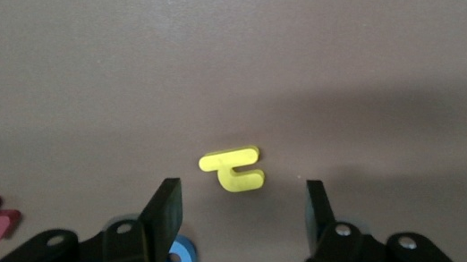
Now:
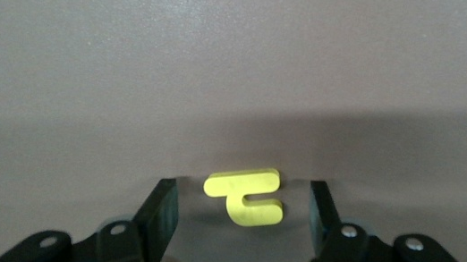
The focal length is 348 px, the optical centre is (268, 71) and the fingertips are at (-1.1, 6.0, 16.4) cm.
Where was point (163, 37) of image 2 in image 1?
[162, 36]
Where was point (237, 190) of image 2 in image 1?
[225, 165]
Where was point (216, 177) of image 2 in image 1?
[208, 156]
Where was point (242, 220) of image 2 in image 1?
[232, 187]
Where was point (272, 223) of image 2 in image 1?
[255, 188]
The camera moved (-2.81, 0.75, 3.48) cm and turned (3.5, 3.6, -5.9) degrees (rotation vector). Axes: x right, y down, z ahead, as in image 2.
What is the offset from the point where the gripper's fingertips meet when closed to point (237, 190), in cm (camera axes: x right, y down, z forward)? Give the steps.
Match in image 1: (225, 165)
Lens distortion: small
Corrected for the turn = (225, 165) rotated by (-3.5, -3.6, 5.9) degrees = (191, 183)
Disparity in x = 191 − 237 = -46 px
Pixels from centre = 191 − 268 = -77 px
Depth = (focal length × move right − pixels from centre × move ahead) / disparity = (348 × (-2.81) − (-77) × 3.48) / (-46) = (-977.88 − (-267.96)) / (-46) = -709.92 / (-46) = 15.4 cm
Right of the camera = (x − centre x) × depth / focal length = (237 − 268) × 15.4 / 348 = -1.4 cm
Down from the camera = (y − centre y) × depth / focal length = (190 − 71) × 15.4 / 348 = 5.3 cm
Offset = (right, down, depth) − fingertips = (-1.4, 5.3, 15.4) − (-1.1, 6.0, 16.4) = (-0.3, -0.7, -1.0) cm
Between the fingers? yes
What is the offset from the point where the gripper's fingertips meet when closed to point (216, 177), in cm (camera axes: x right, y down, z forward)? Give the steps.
Match in image 1: (208, 156)
Lens distortion: small
Corrected for the turn = (208, 156) rotated by (-3.5, -3.6, 5.9) degrees = (174, 172)
Disparity in x = 174 − 216 = -42 px
Pixels from centre = 174 − 268 = -94 px
Depth = (focal length × move right − pixels from centre × move ahead) / disparity = (348 × (-2.81) − (-94) × 3.48) / (-42) = (-977.88 − (-327.12)) / (-42) = -650.76 / (-42) = 15.5 cm
Right of the camera = (x − centre x) × depth / focal length = (216 − 268) × 15.5 / 348 = -2.3 cm
Down from the camera = (y − centre y) × depth / focal length = (177 − 71) × 15.5 / 348 = 4.7 cm
Offset = (right, down, depth) − fingertips = (-2.3, 4.7, 15.5) − (-1.1, 6.0, 16.4) = (-1.2, -1.3, -0.9) cm
Between the fingers? maybe
